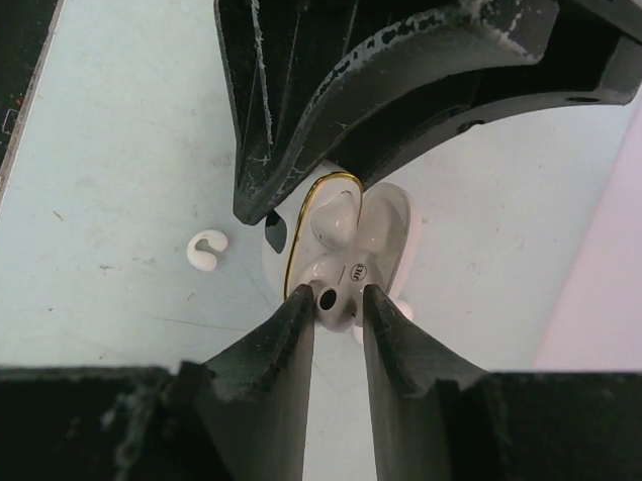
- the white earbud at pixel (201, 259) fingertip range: 6.1 inches
